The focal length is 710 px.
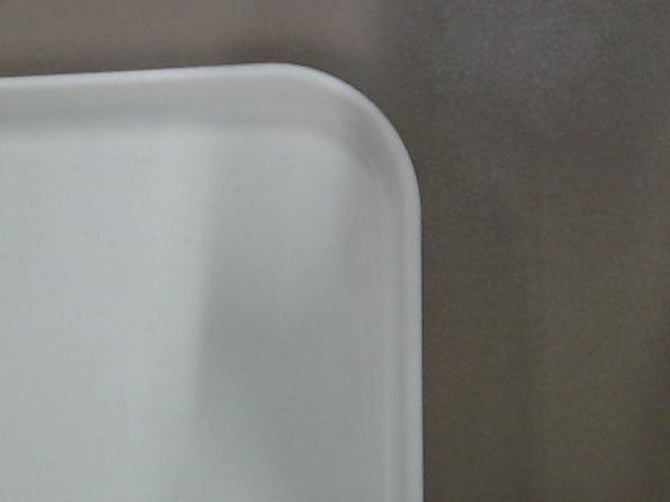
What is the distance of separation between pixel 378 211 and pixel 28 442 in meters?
0.105

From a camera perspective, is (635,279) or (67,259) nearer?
(635,279)

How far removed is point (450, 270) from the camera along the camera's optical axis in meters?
0.169

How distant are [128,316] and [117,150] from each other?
0.137 feet

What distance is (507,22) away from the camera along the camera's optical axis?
17.0 centimetres

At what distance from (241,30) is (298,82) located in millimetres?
27

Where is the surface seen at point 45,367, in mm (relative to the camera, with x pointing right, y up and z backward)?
(-73, -29, -181)

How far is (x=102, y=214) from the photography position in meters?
0.181

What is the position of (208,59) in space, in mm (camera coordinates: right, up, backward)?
(-32, 49, -184)

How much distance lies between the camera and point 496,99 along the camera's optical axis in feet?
0.556

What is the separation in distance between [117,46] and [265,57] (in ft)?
0.133

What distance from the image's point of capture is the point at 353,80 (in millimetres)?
176

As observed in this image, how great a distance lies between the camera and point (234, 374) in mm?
176

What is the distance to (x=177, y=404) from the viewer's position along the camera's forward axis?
177 millimetres

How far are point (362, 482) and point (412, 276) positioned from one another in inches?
2.00

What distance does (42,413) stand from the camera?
0.181m

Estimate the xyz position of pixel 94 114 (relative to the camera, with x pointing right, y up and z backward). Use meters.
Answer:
(-0.060, 0.034, -0.180)

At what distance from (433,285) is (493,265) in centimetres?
1.5

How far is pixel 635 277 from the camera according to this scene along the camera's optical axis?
0.161 m
